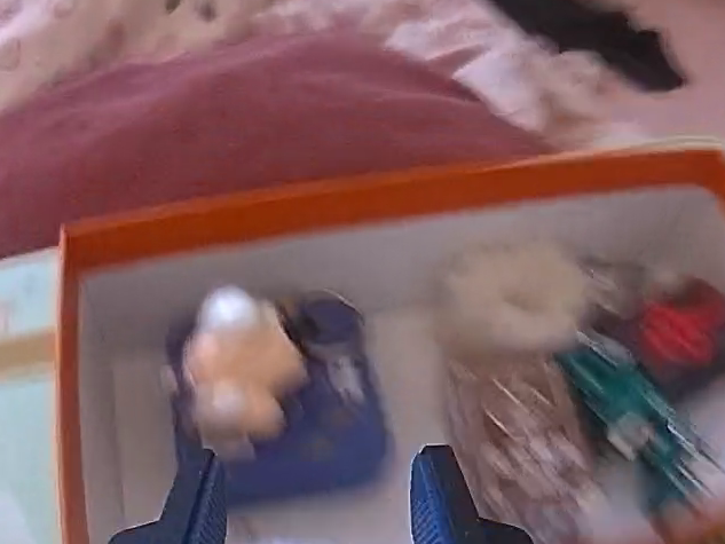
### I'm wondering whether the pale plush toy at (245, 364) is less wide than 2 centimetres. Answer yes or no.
No.

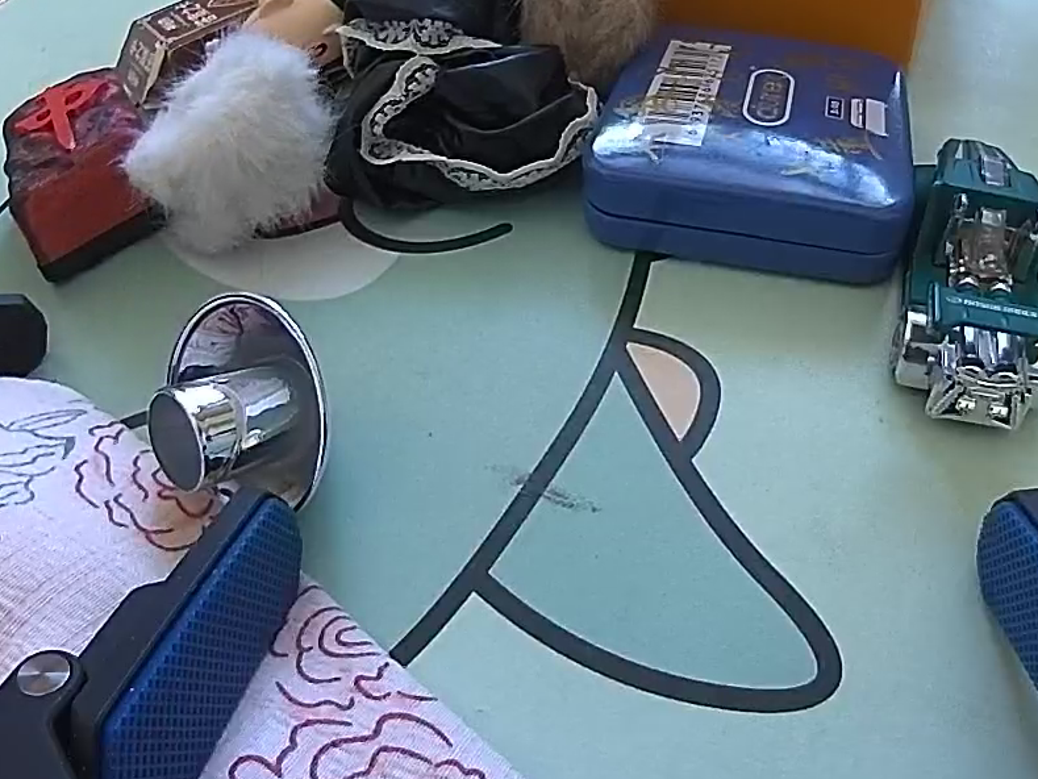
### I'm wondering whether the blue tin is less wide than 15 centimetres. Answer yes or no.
Yes.

